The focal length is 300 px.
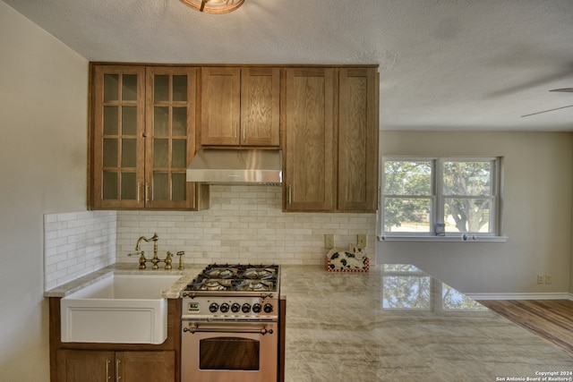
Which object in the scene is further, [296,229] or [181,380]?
[296,229]

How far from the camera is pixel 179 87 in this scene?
216 centimetres

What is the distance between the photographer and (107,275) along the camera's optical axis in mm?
2213

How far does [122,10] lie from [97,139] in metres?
1.00

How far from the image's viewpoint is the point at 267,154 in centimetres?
211

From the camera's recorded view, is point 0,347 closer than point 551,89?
Yes

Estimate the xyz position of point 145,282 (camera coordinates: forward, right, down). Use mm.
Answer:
(2285, -1083, 701)

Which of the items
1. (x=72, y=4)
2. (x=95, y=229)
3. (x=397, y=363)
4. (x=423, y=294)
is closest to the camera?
(x=397, y=363)

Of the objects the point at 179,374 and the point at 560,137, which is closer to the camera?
the point at 179,374

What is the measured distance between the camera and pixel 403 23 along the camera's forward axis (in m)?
1.57

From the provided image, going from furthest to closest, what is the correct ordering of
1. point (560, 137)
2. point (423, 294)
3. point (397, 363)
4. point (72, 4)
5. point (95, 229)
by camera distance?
point (560, 137)
point (95, 229)
point (423, 294)
point (72, 4)
point (397, 363)

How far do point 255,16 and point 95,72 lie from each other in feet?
4.44

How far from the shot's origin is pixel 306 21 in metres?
1.56

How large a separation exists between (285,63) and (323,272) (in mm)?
1591

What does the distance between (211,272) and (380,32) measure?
1957mm

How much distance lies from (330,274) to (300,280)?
302 millimetres

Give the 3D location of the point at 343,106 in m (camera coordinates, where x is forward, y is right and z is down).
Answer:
(2.14, 0.41, -0.61)

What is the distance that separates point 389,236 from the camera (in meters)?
4.42

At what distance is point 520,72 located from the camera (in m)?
2.20

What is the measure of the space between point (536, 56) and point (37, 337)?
3.56 m

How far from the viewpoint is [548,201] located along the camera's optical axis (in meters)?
4.42

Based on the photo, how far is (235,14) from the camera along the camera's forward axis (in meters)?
1.51

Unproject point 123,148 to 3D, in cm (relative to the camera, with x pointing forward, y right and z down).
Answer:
(215, -118, -30)
